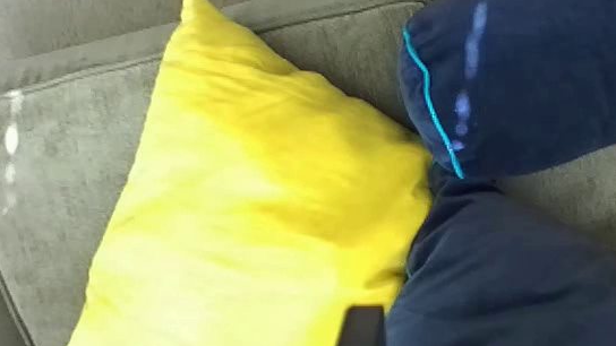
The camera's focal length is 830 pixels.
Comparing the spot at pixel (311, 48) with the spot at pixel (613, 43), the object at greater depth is the spot at pixel (311, 48).
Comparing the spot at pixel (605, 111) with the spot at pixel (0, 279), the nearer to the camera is the spot at pixel (605, 111).
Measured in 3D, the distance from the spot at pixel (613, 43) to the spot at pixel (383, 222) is 252 millimeters.
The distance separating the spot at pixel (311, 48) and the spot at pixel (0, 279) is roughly 450 millimeters.
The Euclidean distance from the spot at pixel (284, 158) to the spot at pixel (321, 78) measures 105 millimeters.
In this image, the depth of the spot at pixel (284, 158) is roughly 755 millimeters.
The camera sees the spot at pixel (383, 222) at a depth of 747 millimeters.
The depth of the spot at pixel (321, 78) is 816 millimeters.
